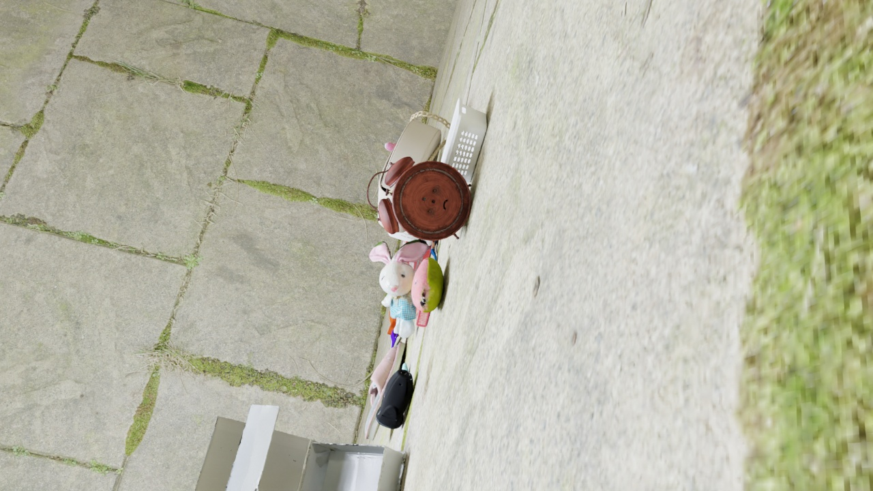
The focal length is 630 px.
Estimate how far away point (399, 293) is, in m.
1.24
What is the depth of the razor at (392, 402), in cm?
115.8
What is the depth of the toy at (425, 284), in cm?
103.3
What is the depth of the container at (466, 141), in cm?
100.3
